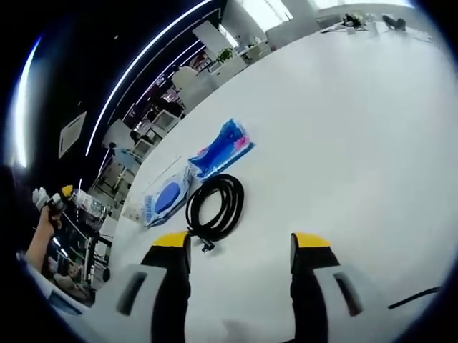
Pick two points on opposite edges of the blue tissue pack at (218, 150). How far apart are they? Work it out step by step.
Physical span ≈ 13.5 cm
Edges: (192, 170), (245, 131)
Span in the image = √((245 - 192)² + (170 - 131)²) = 66 px
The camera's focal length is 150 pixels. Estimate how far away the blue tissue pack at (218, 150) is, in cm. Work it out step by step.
Depth = focal length × physical span / span in the image = 150 × 13.5 / 66 = 30.7 cm
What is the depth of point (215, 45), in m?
4.133
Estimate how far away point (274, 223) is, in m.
0.156
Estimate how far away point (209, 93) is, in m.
1.430
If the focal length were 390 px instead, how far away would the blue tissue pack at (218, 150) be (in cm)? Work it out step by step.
Depth = focal length × physical span / span in the image = 390 × 13.5 / 66 = 79.8 cm
